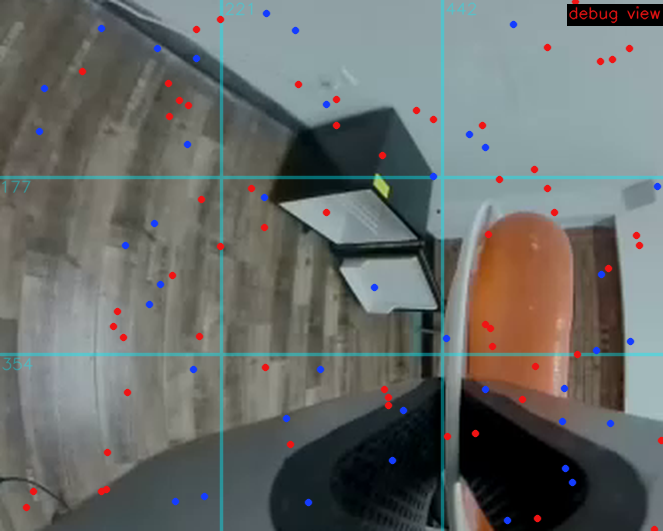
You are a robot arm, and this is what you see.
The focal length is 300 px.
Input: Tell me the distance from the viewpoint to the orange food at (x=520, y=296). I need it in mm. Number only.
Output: 104
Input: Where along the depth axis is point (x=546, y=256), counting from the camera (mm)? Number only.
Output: 102
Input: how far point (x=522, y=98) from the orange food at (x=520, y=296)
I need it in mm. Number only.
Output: 1015
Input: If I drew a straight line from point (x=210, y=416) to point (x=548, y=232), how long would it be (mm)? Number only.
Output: 1134
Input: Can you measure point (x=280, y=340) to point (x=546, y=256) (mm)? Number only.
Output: 1201
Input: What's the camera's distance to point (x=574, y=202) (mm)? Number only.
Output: 1390
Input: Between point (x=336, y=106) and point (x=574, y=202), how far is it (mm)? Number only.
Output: 1501
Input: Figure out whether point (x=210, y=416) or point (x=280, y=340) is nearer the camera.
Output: point (x=210, y=416)
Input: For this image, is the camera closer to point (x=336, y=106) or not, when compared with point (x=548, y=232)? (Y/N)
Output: N
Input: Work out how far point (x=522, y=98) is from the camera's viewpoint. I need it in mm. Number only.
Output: 761
